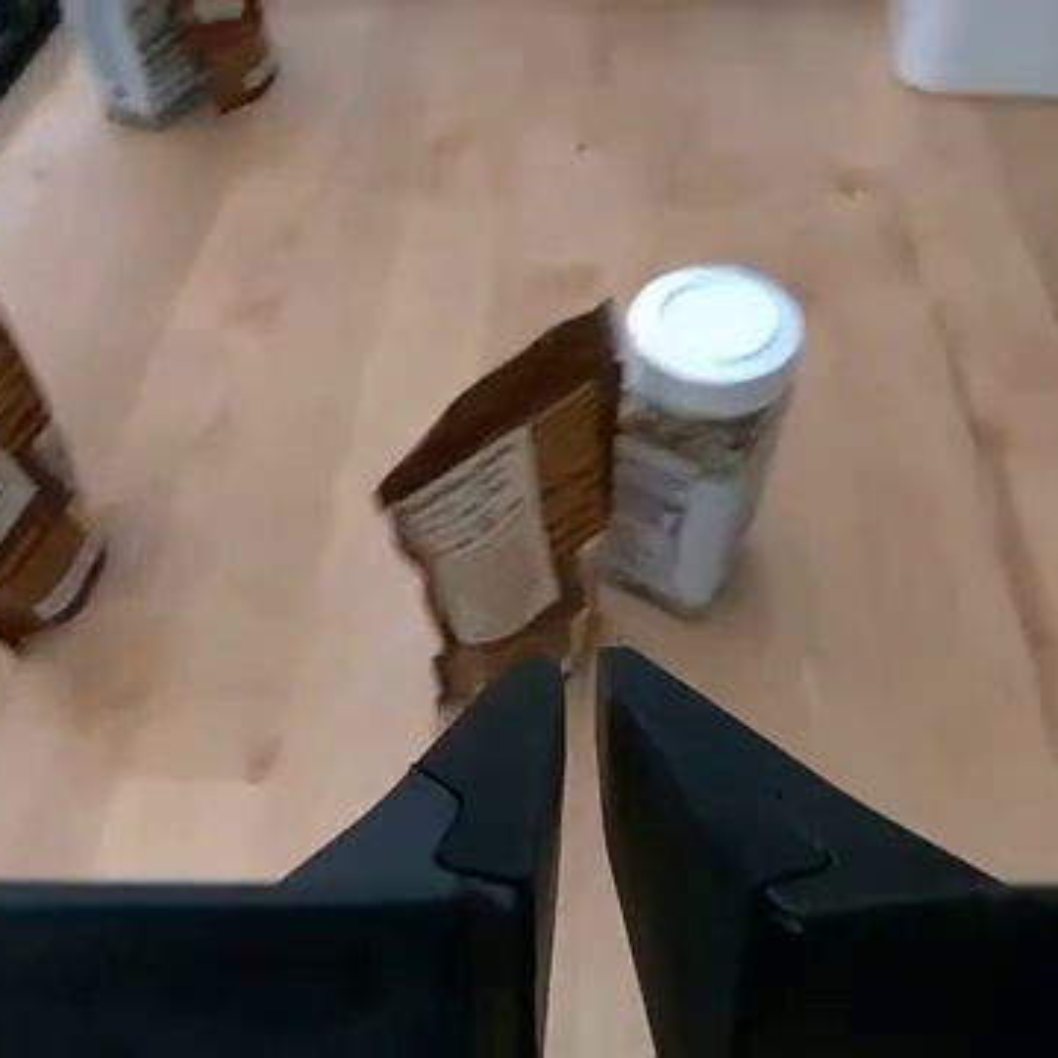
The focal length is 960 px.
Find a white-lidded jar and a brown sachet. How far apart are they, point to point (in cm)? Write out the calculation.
White-lidded jar: at (715, 321), depth: about 24.3 cm
Brown sachet: at (498, 489), depth: about 23.3 cm
Gap in the image plane: about 7.0 cm
Depth gap = 24.3 - 23.3 = 1.0 cm
Straight-line distance = sqrt(gap in the image plane^2 + depth gap^2) = sqrt(7.0^2 + 1.0^2) = 7.1 cm
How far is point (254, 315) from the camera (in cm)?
41.6
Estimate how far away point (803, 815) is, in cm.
6.6
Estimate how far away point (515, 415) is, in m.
0.226
